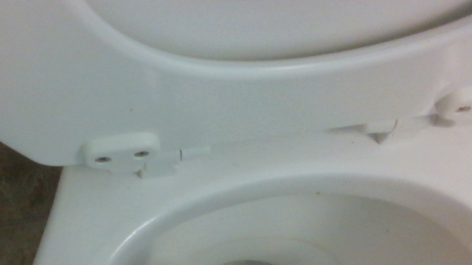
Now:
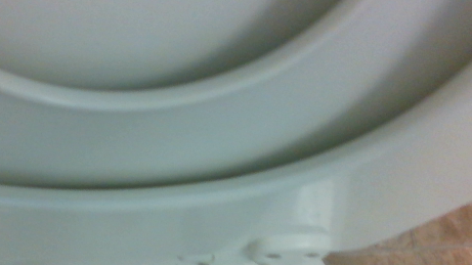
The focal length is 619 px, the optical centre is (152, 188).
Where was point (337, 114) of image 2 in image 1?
out of view
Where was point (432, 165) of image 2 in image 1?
out of view
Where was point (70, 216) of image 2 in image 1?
[285, 82]
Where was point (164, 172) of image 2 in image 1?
[375, 26]
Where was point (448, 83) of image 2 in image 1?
out of view
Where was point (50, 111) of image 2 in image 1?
out of view
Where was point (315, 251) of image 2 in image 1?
out of view
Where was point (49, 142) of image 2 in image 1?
[280, 4]
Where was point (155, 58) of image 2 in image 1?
out of view
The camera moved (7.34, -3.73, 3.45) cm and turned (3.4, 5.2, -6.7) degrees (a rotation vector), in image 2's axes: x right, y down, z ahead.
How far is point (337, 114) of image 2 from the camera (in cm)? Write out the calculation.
Match in image 1: out of view, so can't triangulate
Estimated depth ≈ 22.3 cm
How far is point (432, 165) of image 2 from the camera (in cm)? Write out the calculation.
Match in image 1: out of view, so can't triangulate
Estimated depth ≈ 23.8 cm
